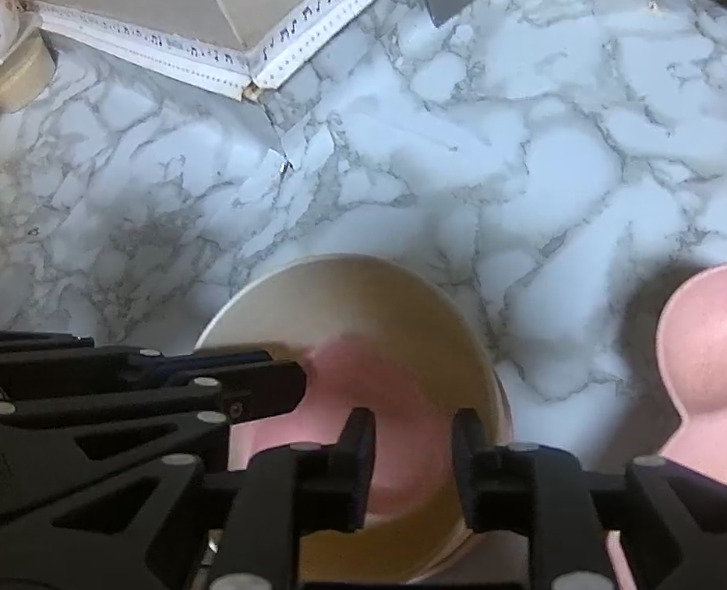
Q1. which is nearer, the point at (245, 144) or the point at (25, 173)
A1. the point at (245, 144)

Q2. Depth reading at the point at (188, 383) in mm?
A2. 166 mm

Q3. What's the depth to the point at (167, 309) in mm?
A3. 342 mm

